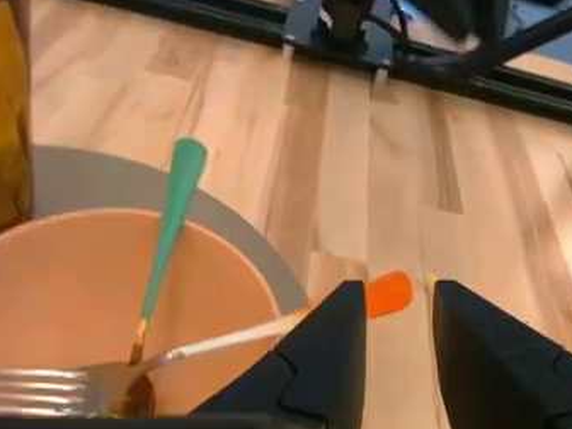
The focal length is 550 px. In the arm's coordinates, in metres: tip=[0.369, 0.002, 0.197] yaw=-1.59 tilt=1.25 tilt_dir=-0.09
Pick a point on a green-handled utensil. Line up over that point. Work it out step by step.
Green-handled utensil: pixel (172, 217)
Spot straight below the gripper: below the image
Offset right in the image ~ -0.083 m
Offset up in the image ~ 0.146 m
Image right, in the arm's axes = (cos(yaw), sin(yaw)) = (cos(-1.59), sin(-1.59)) = (-0.019, -1.000)
Image up, in the arm's axes = (-sin(yaw), cos(yaw)) = (1.000, -0.019)
Move = offset right * image right + offset up * image up = -0.083 * (-0.019, -1.000) + 0.146 * (1.000, -0.019) = (0.148, 0.080) m
Target = tip + move = (0.369, 0.002) + (0.148, 0.080) = (0.517, 0.082) m
Length of the move = sqrt(0.148**2 + 0.080**2) = 0.168 m
Lined up already (within 0.02 m)? 0.168 >= 0.02, so no
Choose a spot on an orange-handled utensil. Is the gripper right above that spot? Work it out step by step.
Orange-handled utensil: pixel (380, 297)
Spot straight below the gripper: below the image
Offset right in the image ~ 0.022 m
Offset up in the image ~ 0.098 m
Image right, in the arm's axes = (cos(yaw), sin(yaw)) = (cos(-1.59), sin(-1.59)) = (-0.019, -1.000)
Image up, in the arm's axes = (-sin(yaw), cos(yaw)) = (1.000, -0.019)
Move = offset right * image right + offset up * image up = 0.022 * (-0.019, -1.000) + 0.098 * (1.000, -0.019) = (0.098, -0.024) m
Target = tip + move = (0.369, 0.002) + (0.098, -0.024) = (0.467, -0.022) m
Length of the move = sqrt(0.098**2 + (-0.024)**2) = 0.101 m
Lined up (within 0.02 m)? 0.101 >= 0.02, so no
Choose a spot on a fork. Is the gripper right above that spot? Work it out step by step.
Fork: pixel (28, 395)
Spot straight below the gripper: below the image
Offset right in the image ~ -0.130 m
Offset up in the image ~ 0.072 m
Image right, in the arm's axes = (cos(yaw), sin(yaw)) = (cos(-1.59), sin(-1.59)) = (-0.019, -1.000)
Image up, in the arm's axes = (-sin(yaw), cos(yaw)) = (1.000, -0.019)
Move = offset right * image right + offset up * image up = -0.130 * (-0.019, -1.000) + 0.072 * (1.000, -0.019) = (0.074, 0.129) m
Target = tip + move = (0.369, 0.002) + (0.074, 0.129) = (0.443, 0.131) m
Length of the move = sqrt(0.074**2 + 0.129**2) = 0.149 m
Lined up (within 0.02 m)? 0.149 >= 0.02, so no
